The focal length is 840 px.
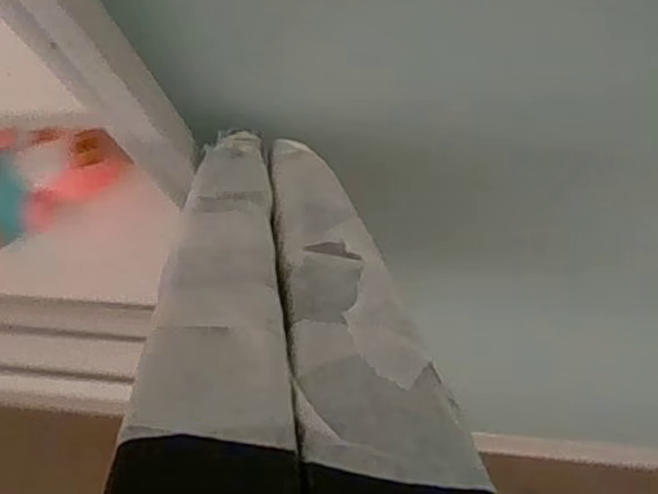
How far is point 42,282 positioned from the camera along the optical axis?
835mm

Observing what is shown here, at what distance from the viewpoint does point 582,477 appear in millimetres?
830

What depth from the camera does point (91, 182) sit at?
2.605 feet

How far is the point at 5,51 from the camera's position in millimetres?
358

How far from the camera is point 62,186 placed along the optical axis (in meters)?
0.785

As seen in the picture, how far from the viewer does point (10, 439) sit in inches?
34.46
